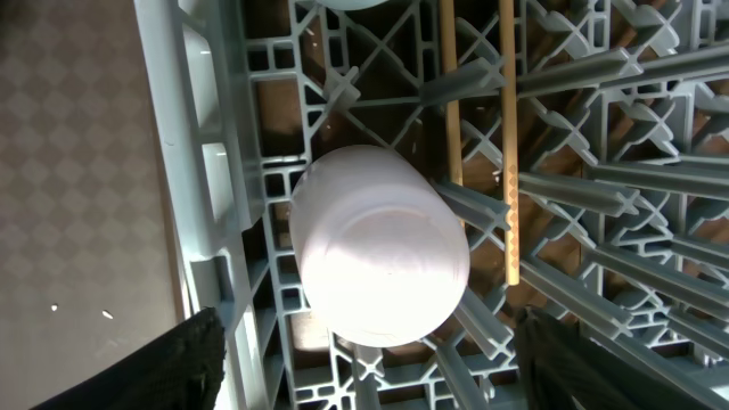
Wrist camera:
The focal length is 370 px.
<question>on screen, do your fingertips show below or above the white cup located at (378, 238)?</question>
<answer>below</answer>
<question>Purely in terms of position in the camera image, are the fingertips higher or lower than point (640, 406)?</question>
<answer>higher</answer>
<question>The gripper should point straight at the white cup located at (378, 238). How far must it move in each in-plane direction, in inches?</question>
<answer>0.2 inches right; 0.5 inches up</answer>
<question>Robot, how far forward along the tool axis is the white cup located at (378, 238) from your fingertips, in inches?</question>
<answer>1.2 inches</answer>
